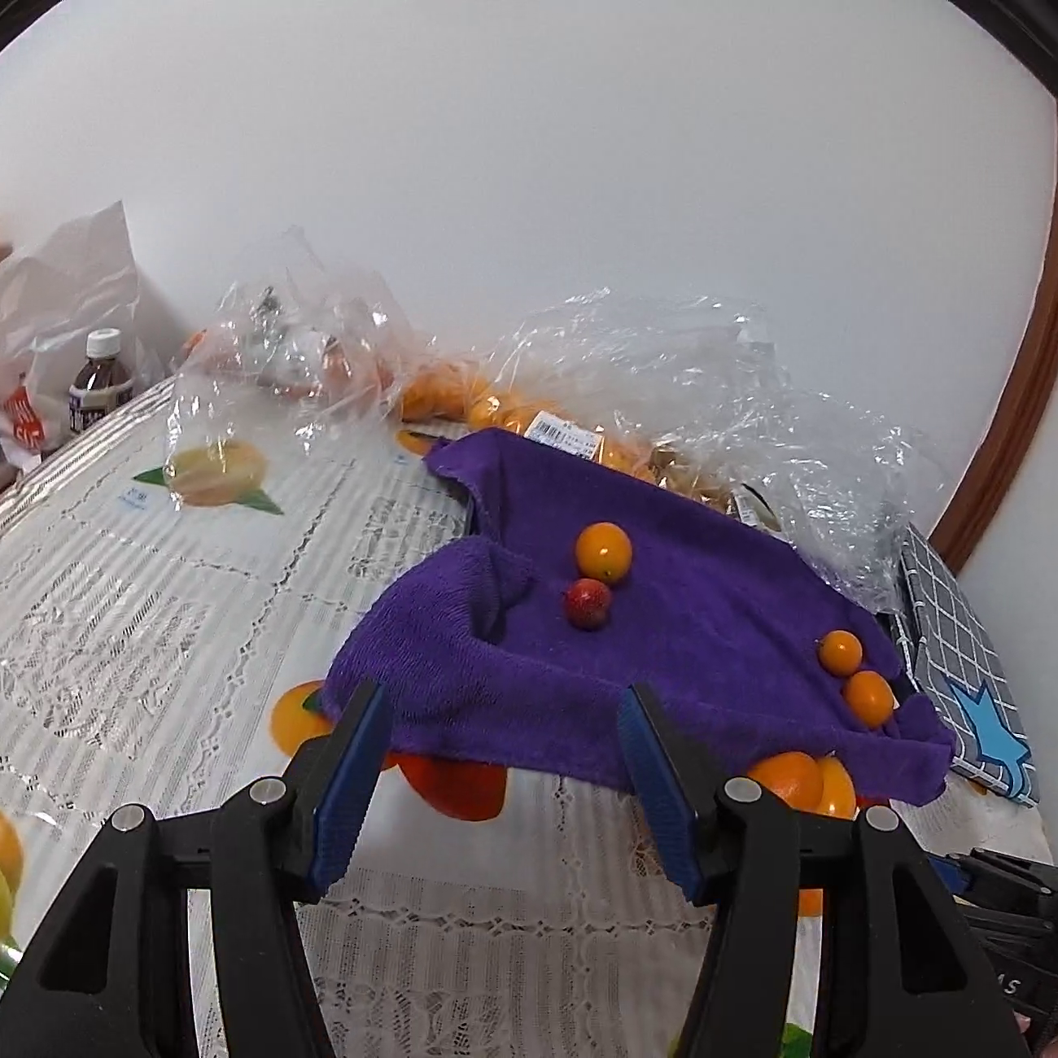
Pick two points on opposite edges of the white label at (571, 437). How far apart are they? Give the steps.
Physical size ≈ 6.1 cm
Edge pixels: (530, 423), (602, 448)
Apparent size = sqrt((602 - 530)^2 + (448 - 423)^2) = 76 px
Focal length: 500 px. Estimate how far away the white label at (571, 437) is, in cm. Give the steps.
Depth = focal length * physical size / apparent size = 500 * 6.1 / 76 = 40.1 cm
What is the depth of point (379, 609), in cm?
17.6
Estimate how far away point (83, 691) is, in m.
0.122
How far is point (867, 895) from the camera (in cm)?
4.6
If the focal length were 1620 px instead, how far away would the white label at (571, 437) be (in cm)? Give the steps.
Depth = focal length * physical size / apparent size = 1620 * 6.1 / 76 = 130.0 cm
